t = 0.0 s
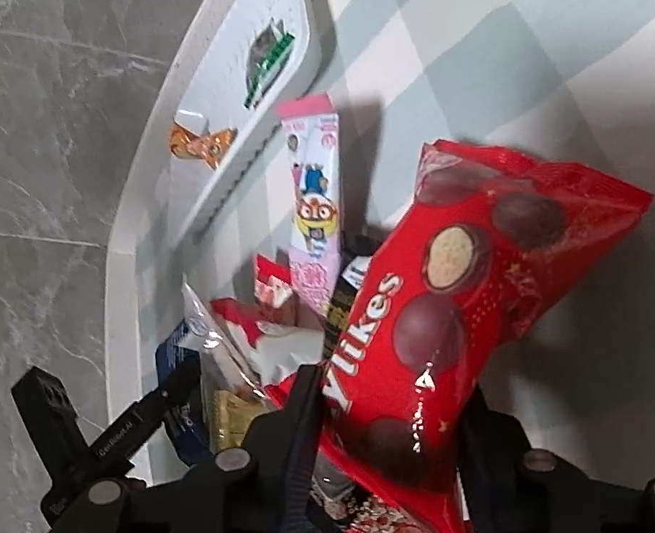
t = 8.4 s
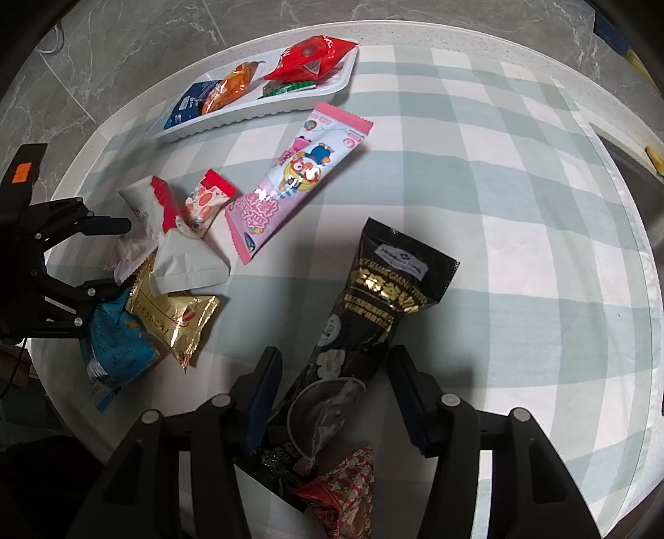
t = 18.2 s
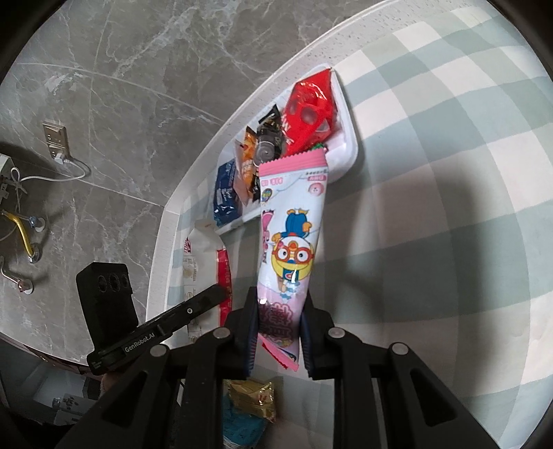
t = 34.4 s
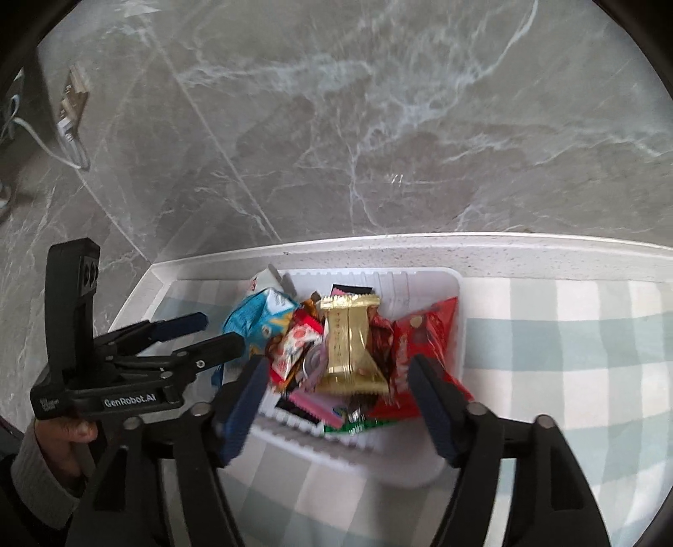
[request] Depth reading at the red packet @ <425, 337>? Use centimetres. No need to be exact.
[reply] About 17 centimeters.
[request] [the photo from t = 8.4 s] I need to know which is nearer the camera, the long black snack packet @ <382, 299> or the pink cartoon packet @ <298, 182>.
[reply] The long black snack packet.
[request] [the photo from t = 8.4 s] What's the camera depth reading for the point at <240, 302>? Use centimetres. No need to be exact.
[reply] About 15 centimeters.
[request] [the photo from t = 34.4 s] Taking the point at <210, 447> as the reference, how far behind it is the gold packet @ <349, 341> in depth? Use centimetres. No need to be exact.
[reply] About 13 centimeters.
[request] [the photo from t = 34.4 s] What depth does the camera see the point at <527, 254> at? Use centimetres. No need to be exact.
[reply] About 19 centimeters.
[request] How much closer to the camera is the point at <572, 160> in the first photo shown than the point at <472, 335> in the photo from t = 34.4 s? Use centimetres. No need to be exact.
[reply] 8 centimeters.
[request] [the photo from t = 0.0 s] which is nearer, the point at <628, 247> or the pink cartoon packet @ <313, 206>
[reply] The point at <628, 247>.
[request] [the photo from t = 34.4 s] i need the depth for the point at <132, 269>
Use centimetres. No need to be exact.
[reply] About 49 centimeters.
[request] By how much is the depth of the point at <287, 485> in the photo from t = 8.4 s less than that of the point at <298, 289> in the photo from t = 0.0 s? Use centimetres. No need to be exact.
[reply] 14 centimeters.
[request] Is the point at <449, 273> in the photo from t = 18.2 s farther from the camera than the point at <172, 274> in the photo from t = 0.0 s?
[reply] No.
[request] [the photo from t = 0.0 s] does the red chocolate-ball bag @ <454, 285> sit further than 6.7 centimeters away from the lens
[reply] Yes.
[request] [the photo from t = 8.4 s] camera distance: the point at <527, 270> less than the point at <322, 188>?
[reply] Yes.
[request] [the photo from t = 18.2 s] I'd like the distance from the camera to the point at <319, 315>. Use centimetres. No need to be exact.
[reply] About 9 centimeters.
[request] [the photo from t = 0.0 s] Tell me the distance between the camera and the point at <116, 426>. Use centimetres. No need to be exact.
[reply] About 28 centimeters.
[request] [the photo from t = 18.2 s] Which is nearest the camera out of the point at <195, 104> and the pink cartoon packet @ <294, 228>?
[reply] The pink cartoon packet @ <294, 228>.
